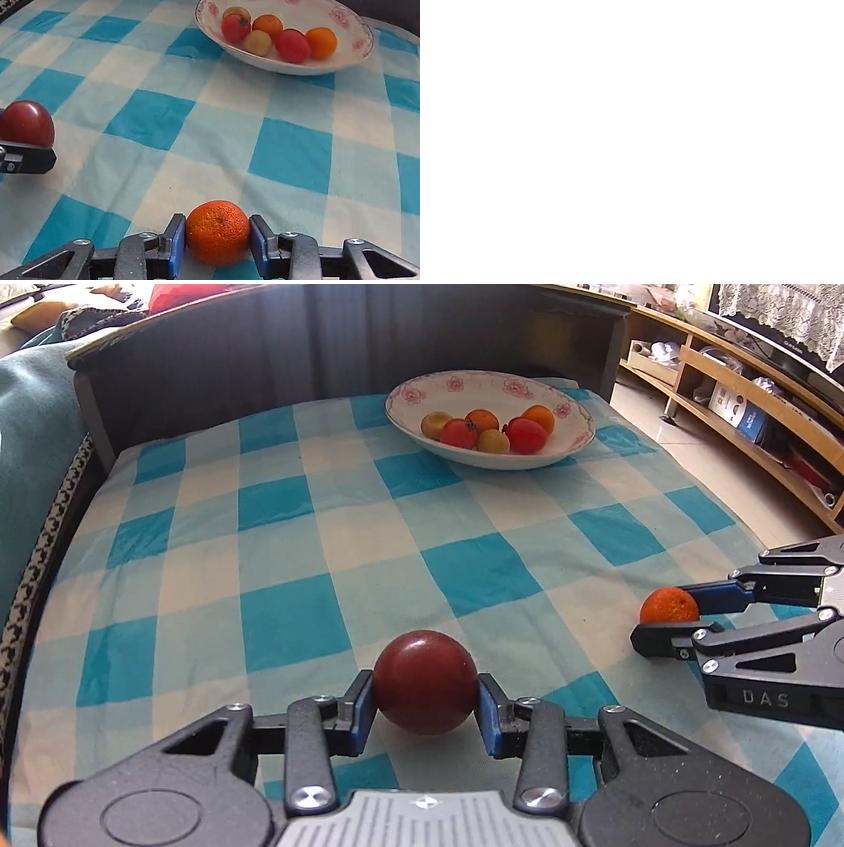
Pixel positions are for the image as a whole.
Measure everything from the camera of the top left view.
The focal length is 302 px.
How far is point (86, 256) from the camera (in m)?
0.078
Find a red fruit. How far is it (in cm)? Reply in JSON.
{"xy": [26, 123], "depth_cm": 15.5}
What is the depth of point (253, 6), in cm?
32.0
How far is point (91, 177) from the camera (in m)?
0.185
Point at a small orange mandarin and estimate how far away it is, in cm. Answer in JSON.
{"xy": [218, 238], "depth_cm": 12.1}
